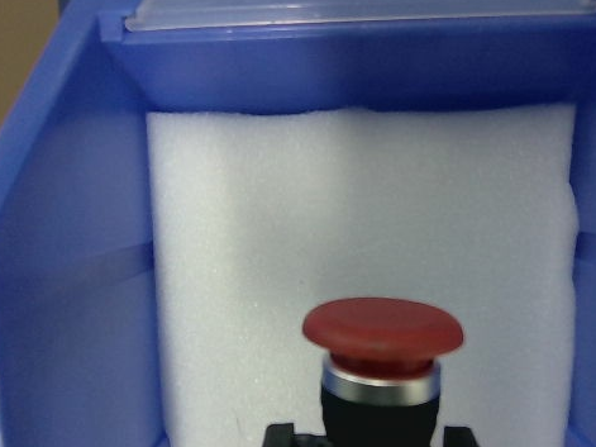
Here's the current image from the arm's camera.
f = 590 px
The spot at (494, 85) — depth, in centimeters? It's roughly 22.1 cm from the lens.
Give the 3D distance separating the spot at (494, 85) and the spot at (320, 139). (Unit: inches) Roughly 2.7 in.
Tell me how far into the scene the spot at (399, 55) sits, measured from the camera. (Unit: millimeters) Approximately 206 mm.
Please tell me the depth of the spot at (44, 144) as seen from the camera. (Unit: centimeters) I'd estimate 16.8 cm.
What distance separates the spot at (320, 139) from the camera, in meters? The depth is 0.237 m.
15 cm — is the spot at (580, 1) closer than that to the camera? no
